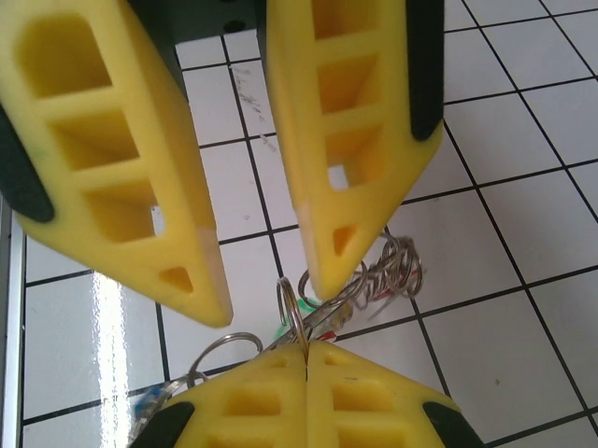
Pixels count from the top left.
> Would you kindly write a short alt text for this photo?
Yellow gripper fingers reach around a tangle of metal rings on a white surface with a dark grid.
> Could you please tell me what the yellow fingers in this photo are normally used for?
Gripping and picking up objects
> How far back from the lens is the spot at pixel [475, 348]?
Looks like 291 mm.
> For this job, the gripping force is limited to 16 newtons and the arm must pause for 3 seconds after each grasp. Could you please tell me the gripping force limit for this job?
The gripping force is limited to 16 newtons.
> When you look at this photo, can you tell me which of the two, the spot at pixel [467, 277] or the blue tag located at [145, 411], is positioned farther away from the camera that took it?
the spot at pixel [467, 277]
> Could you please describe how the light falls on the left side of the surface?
A bright, glossy reflection runs down the left side of the surface.
